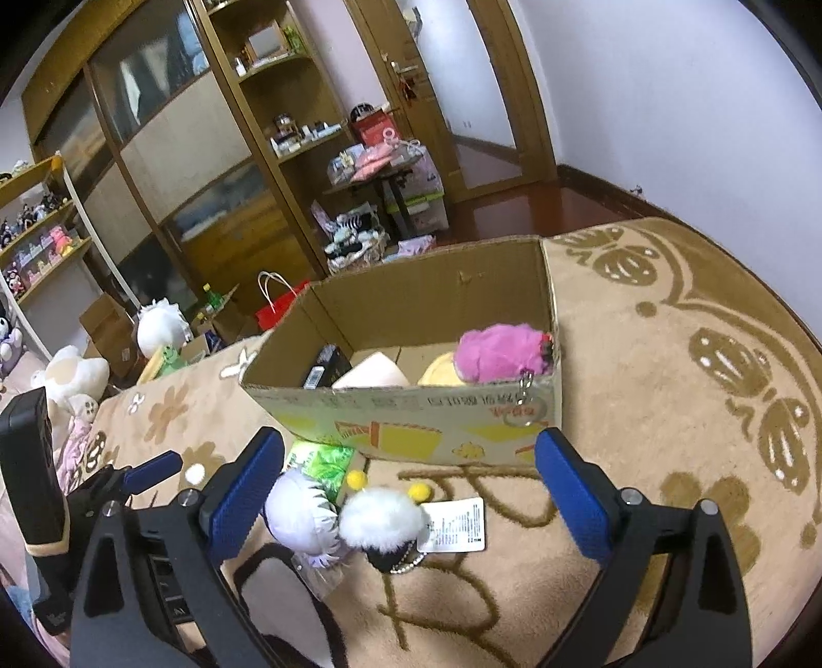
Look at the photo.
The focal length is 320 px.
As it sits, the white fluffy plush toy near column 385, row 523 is 4.6 centimetres tall.
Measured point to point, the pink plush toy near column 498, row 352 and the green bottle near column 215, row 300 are 133.3 centimetres apart.
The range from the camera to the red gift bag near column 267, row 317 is 95.5 centimetres.
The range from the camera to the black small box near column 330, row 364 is 31.8 centimetres.
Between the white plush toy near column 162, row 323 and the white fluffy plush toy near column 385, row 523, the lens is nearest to the white fluffy plush toy.
